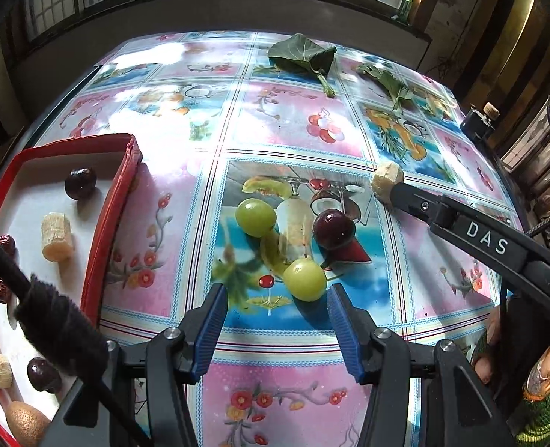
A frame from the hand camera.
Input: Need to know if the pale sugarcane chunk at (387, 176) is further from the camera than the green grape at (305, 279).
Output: Yes
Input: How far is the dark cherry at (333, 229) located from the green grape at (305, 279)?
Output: Roughly 3.8 centimeters
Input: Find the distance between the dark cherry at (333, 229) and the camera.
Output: Roughly 14.0 centimeters
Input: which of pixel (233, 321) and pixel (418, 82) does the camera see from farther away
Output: Pixel (418, 82)
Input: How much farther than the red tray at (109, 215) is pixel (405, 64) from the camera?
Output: Roughly 82.2 centimeters
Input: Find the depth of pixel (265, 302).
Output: Roughly 13.4 centimeters
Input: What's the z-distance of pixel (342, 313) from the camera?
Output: Roughly 9.2 centimeters
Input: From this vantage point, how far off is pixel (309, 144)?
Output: Roughly 20.5 centimeters
